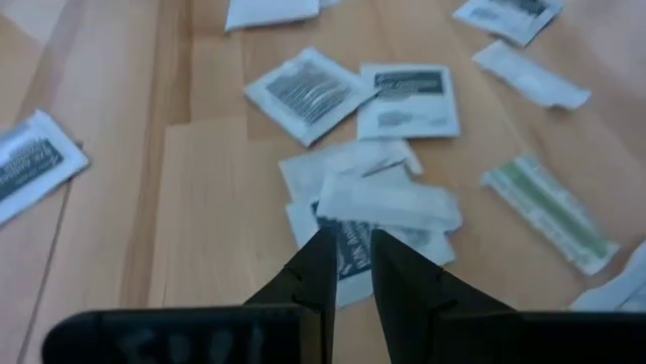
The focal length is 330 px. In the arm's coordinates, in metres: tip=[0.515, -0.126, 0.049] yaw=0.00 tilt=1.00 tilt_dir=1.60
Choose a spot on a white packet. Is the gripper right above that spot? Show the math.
White packet: at (347, 248)
Spot straight below the gripper: (354, 269)
Offset right in the image ≈ -0.002 m
Offset up in the image ≈ 0.009 m
Image right, in the arm's axes = (cos(yaw), sin(yaw)) = (cos(0.00), sin(0.00)) = (1.000, 0.000)
Image up, in the arm's axes = (-sin(yaw), cos(yaw)) = (0.000, 1.000)
Move = offset right × image right + offset up × image up = -0.002 × (1.000, 0.000) + 0.009 × (0.000, 1.000) = (-0.002, 0.009) m
New position = tip + move = (0.515, -0.126) + (-0.002, 0.009) = (0.513, -0.117) m
Distance to move = √((-0.002)² + 0.009²) = 0.009 m
Lined up (within 0.02 m)? 0.009 < 0.02, so yes
